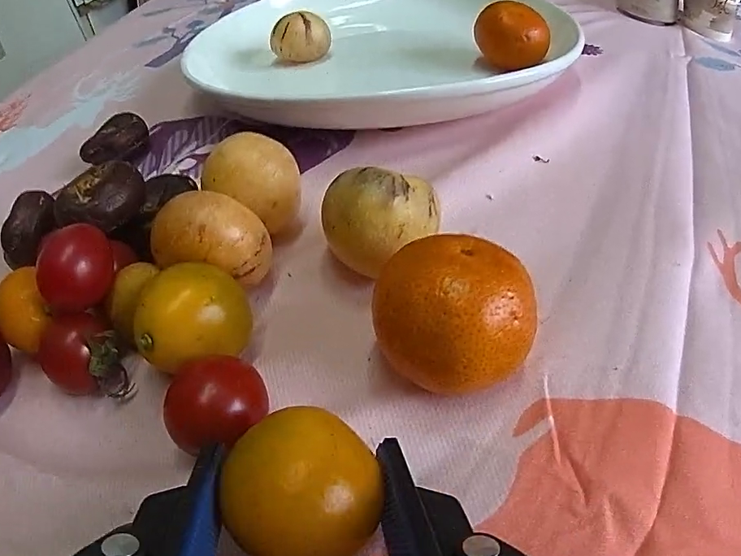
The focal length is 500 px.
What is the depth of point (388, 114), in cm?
20.7
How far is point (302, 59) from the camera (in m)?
0.29
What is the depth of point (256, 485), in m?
0.10
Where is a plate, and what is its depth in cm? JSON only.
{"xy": [401, 63], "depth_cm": 28.2}
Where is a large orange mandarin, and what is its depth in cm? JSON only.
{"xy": [455, 317], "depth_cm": 12.1}
